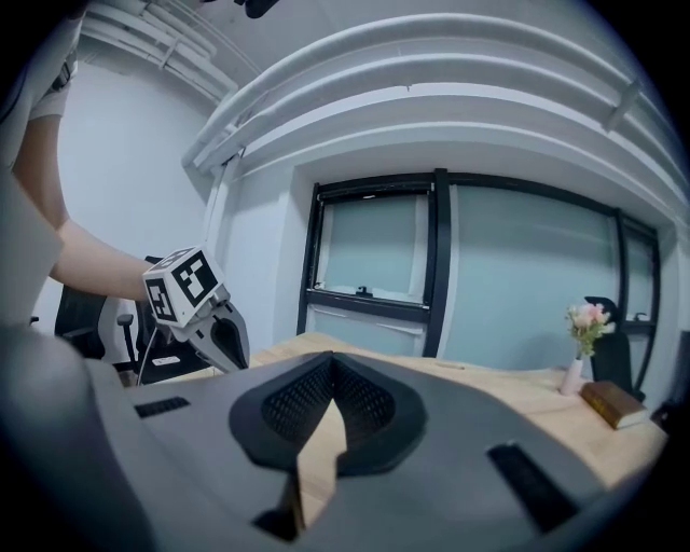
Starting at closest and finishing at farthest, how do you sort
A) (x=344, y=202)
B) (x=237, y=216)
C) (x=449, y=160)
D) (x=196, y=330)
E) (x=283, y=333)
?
(x=196, y=330) < (x=449, y=160) < (x=283, y=333) < (x=344, y=202) < (x=237, y=216)

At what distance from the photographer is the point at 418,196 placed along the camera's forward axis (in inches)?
37.47

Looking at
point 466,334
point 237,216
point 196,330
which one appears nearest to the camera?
point 196,330

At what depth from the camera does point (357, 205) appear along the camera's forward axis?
1.13 meters

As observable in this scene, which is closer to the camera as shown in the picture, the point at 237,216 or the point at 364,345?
the point at 364,345

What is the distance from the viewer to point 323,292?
1.14m

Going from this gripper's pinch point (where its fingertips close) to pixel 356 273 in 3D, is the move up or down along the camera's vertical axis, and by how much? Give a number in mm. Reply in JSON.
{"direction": "up", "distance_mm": 61}

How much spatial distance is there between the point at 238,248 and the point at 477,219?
1.71m

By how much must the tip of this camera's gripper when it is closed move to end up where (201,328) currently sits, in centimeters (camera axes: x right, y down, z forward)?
(-18.3, 2.0, 6.9)

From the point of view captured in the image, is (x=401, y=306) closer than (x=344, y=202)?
Yes

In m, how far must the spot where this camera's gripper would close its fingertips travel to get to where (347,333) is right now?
1.06

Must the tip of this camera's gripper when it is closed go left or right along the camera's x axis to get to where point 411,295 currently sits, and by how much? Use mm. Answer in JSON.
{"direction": "right", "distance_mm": 446}

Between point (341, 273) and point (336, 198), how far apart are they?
0.55m

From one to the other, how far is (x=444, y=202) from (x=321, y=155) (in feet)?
2.61

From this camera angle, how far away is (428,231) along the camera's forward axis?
2.999 feet

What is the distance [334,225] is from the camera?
1.20 meters

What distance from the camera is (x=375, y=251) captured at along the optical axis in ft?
3.50

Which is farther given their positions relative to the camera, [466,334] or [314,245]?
[314,245]

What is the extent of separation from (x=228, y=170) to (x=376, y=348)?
5.846 feet

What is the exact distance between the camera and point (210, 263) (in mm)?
180

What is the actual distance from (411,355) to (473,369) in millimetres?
461

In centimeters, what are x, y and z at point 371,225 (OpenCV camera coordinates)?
(21.2, -33.6, 108.5)

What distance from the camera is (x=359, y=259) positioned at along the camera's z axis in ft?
3.65

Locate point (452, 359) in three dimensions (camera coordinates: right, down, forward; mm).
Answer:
(688, 525, 822)

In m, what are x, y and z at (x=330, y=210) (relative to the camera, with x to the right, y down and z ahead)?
(-0.080, -0.499, 1.222)

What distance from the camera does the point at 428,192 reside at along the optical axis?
0.87 meters

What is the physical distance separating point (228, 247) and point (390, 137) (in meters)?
1.47
